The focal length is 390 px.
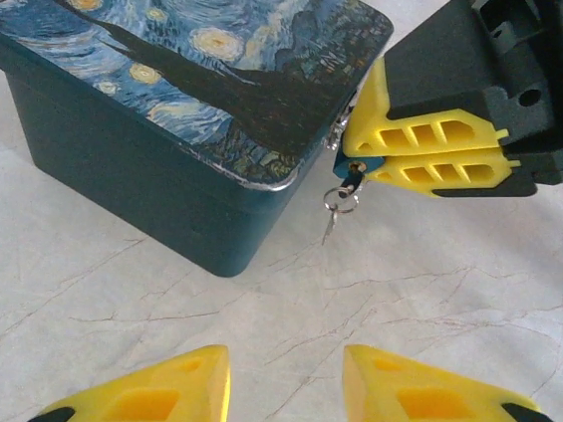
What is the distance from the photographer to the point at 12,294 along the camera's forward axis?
158 millimetres

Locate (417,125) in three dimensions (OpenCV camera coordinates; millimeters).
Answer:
(47, -30, 136)

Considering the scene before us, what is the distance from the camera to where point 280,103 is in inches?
6.22

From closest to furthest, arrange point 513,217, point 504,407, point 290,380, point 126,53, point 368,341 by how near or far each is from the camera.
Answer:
1. point 504,407
2. point 126,53
3. point 290,380
4. point 368,341
5. point 513,217

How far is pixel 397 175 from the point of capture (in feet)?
0.540

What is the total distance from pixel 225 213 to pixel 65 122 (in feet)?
0.239

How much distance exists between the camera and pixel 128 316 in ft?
0.546

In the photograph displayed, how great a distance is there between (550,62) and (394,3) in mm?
387

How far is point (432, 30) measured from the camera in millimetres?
146

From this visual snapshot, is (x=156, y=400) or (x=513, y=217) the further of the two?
(x=513, y=217)

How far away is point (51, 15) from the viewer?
0.150m

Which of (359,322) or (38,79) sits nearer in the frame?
(38,79)

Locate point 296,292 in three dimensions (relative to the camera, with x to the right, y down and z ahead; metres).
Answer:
(0.008, 0.041, 0.196)

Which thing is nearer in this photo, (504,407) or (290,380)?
(504,407)

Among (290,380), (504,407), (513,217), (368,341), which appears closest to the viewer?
(504,407)

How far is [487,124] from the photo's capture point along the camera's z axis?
0.123m

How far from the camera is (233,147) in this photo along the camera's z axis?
137mm

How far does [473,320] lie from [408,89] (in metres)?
0.147

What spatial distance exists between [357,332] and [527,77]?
13.2 cm

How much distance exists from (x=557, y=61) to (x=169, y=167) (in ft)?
0.417

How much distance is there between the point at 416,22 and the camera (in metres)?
0.435

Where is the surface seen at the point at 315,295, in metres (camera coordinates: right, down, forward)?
(0.017, 0.043, 0.198)

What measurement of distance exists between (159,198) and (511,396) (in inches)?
5.47
